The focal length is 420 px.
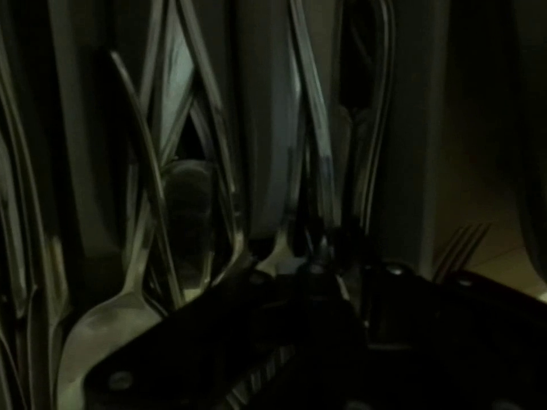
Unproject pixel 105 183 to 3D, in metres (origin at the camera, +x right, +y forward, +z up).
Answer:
(-0.057, 0.138, 0.007)

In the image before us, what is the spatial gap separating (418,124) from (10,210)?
0.489ft

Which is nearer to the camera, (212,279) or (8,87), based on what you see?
(8,87)

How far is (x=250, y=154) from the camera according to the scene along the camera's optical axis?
0.519 feet

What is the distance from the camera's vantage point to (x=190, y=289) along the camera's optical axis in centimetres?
16.0

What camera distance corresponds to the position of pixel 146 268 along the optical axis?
0.16m

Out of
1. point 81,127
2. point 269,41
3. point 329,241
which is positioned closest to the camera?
point 81,127

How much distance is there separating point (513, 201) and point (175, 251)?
165 mm

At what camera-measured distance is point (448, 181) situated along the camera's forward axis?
7.81 inches

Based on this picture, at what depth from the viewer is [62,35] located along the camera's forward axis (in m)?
0.11

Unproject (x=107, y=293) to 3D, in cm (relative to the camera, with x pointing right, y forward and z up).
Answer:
(-6.3, 15.5, -3.4)

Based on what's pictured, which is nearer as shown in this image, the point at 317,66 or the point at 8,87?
the point at 8,87

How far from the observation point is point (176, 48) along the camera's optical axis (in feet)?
0.48

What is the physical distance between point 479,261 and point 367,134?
10.3cm

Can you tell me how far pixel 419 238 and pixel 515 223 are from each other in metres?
0.08

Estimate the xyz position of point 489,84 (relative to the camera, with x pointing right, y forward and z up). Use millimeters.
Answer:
(86, 173, 49)

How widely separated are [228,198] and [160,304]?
4.9cm

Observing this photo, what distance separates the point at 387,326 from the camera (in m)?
0.12

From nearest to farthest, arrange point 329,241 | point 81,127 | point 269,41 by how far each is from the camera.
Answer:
point 81,127 → point 269,41 → point 329,241

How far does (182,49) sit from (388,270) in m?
0.10

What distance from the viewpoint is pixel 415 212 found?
0.17 m

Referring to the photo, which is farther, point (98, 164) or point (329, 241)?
point (329, 241)

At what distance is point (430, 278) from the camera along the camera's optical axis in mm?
170
